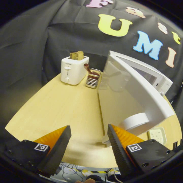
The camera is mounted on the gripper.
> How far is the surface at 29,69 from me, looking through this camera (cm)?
Approximately 57.5 cm.
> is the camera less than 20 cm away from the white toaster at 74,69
No.
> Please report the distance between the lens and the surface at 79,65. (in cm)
Approximately 46.7 cm.
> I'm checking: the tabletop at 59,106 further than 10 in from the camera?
Yes.
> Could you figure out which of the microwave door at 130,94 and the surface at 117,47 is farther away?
The surface at 117,47.
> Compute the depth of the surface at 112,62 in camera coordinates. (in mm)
Approximately 334 mm.
